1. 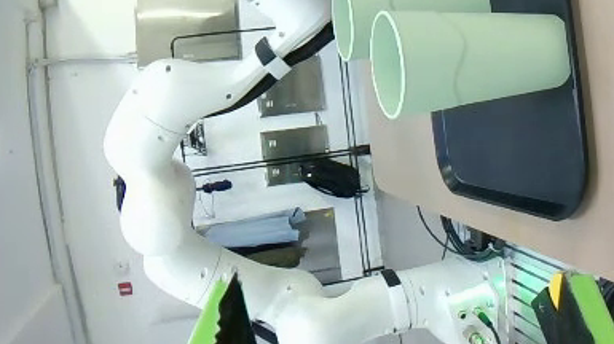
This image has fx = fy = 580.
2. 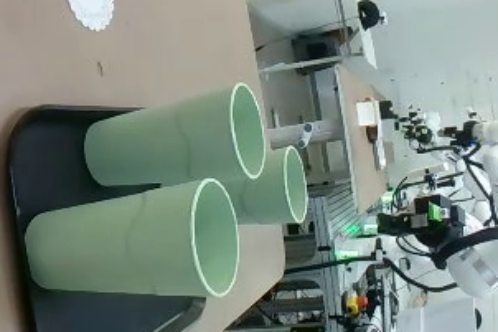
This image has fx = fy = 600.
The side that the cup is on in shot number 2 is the left.
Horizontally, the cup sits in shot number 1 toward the right.
